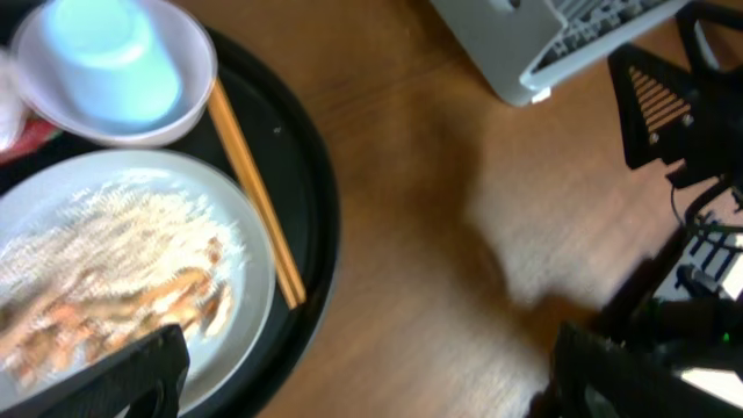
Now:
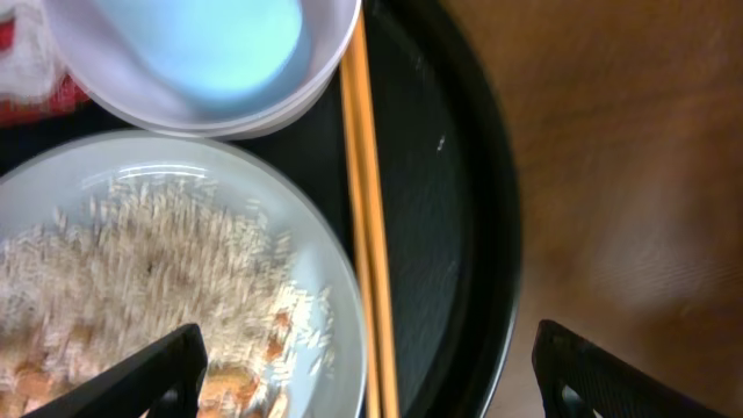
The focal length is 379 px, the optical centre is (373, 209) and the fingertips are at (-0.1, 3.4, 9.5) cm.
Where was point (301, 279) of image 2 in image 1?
[218, 218]
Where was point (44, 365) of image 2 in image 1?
[67, 298]
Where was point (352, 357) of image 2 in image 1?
[261, 252]
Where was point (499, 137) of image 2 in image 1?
[306, 118]
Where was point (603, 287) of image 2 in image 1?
[384, 184]
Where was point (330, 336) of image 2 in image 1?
[245, 244]
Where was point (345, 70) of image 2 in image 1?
[209, 102]
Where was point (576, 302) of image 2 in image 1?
[374, 194]
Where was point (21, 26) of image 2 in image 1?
out of view
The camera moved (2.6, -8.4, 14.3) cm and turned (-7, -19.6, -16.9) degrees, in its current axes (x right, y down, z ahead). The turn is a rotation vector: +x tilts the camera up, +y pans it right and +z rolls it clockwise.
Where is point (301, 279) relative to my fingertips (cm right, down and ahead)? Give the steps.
In image 1: (218, 218)
Lens distortion: small
With the camera's turn undone = (218, 218) rotated by (7, 19.6, 16.9) degrees = (363, 148)
Parallax in y = 148 − 279 = -131 px
Pixels from centre = 148 − 209 = -61 px
Depth = (focal length × move down − pixels from centre × move ahead) ÷ parallax = (379 × (-8.4) − (-61) × 14.3) ÷ (-131) = (-3183.6 − (-872.3)) ÷ (-131) = -2311.3 ÷ (-131) = 17.6 cm
Right of the camera = (x − centre x) × depth ÷ focal length = (301 − 373) × 17.6 ÷ 379 = -3.3 cm
Down from the camera = (y − centre y) × depth ÷ focal length = (279 − 209) × 17.6 ÷ 379 = 3.3 cm
From the fingertips = (right, down, depth) − fingertips = (-3.3, 3.3, 17.6) − (-0.1, 3.4, 9.5) = (-3.2, -0.1, 8.1) cm
If I closed now, would that point be between the fingertips? no
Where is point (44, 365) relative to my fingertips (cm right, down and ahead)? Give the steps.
In image 1: (67, 298)
Lens distortion: small
With the camera's turn undone = (67, 298) rotated by (7, 19.6, 16.9) degrees = (237, 181)
Parallax in x = 237 − 44 = 193 px
Pixels from centre = 237 − 373 = -136 px
Depth = (focal length × move right − pixels from centre × move ahead) ÷ parallax = (379 × 2.6 − (-136) × 14.3) ÷ 193 = (985.4 − (-1944.8)) ÷ 193 = 2930.2 ÷ 193 = 15.2 cm
Right of the camera ≈ -13.4 cm
Down from the camera ≈ 6.3 cm
From the fingertips = (right, down, depth) − fingertips = (-13.4, 6.3, 15.2) − (-0.1, 3.4, 9.5) = (-13.3, 2.9, 5.7) cm
If I closed now, would that point be between the fingertips? no
